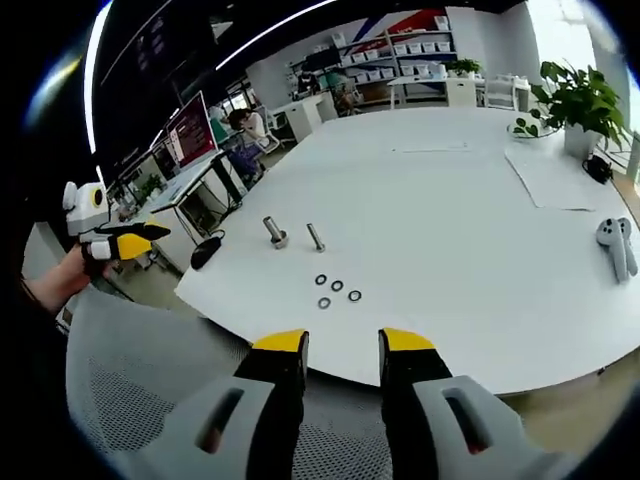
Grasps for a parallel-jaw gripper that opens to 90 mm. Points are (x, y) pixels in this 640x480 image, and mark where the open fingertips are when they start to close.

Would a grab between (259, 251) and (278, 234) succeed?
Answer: No

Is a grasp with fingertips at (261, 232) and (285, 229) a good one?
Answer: Yes

